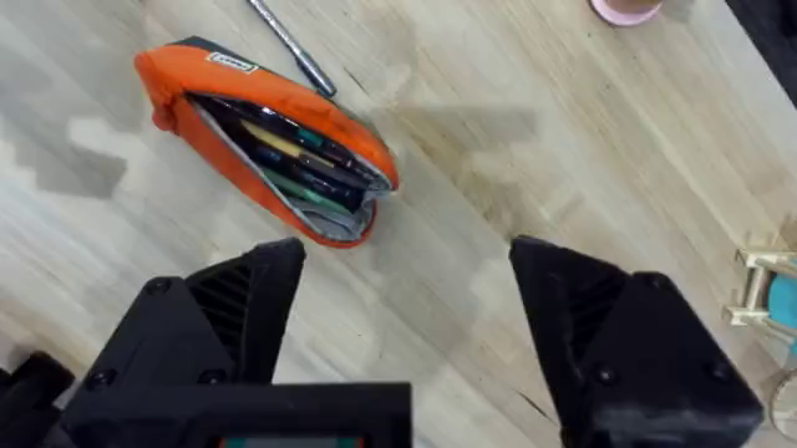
**To grasp the bag, what opening width is needed? I need it in centimeters. Answer in JSON.**
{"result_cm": 9.4}

**From the image, estimate how long the bag really is. I need it in centimeters. Answer in JSON.**
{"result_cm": 22.1}

**How much distance separates the camera from the bag? I need it in centimeters. Answer in JSON.**
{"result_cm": 39.4}

**Report the depth value at the dark green pen. I need it in centimeters. Answer in JSON.**
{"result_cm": 41.1}

